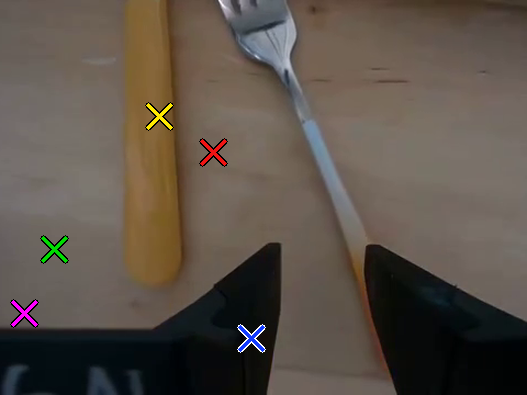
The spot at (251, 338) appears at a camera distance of 6.4 cm.
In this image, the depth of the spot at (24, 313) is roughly 13.0 cm.
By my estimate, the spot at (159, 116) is 11.5 cm from the camera.
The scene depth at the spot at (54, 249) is 12.8 cm.
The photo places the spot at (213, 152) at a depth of 12.3 cm.
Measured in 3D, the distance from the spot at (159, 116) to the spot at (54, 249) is 6.0 cm.
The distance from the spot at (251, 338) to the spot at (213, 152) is 7.3 cm.
